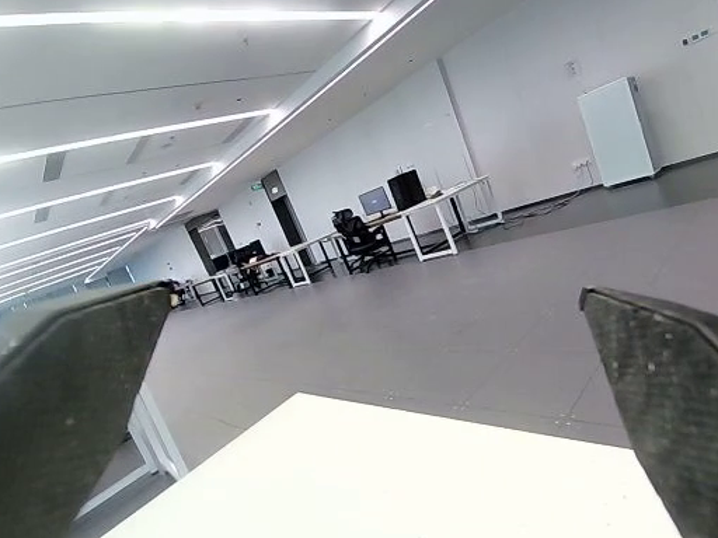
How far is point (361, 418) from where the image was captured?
648 millimetres

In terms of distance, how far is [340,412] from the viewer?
69.8 centimetres

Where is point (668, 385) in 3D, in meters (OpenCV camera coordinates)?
(0.051, 0.019, 0.067)

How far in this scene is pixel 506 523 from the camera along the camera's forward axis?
14.26 inches

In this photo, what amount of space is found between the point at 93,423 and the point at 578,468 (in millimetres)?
426

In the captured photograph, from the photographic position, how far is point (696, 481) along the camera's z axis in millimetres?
62

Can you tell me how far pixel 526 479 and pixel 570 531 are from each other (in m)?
0.069

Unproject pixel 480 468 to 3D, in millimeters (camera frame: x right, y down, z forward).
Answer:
(126, 207, 437)

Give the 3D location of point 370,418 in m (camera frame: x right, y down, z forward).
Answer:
(0.018, 0.223, 0.635)

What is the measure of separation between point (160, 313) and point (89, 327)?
0.84 inches

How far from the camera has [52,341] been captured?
0.064 meters

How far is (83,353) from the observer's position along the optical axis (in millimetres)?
70

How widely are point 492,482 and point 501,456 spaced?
0.120ft

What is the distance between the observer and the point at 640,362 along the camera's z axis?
7.4 cm

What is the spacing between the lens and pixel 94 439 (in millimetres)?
73

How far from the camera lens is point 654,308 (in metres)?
0.070
